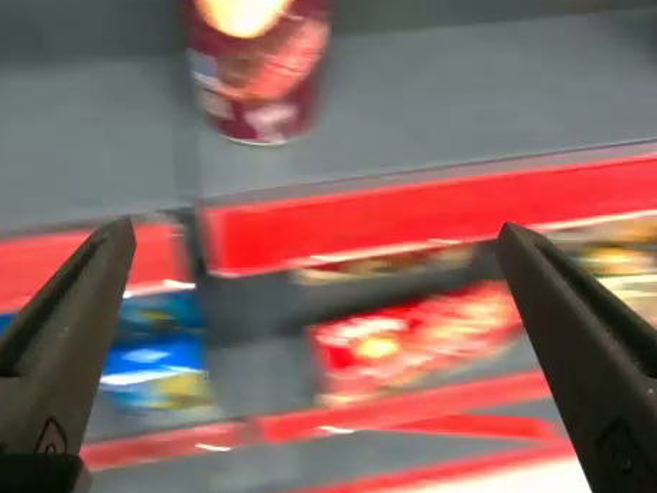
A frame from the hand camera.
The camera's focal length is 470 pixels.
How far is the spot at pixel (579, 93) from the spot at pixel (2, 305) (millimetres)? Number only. 352
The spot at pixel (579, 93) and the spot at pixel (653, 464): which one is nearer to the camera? spot at pixel (653, 464)
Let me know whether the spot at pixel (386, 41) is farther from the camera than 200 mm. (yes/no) Yes.
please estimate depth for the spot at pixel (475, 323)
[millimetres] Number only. 509
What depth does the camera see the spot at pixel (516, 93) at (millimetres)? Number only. 296
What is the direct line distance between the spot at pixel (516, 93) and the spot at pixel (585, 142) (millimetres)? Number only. 50
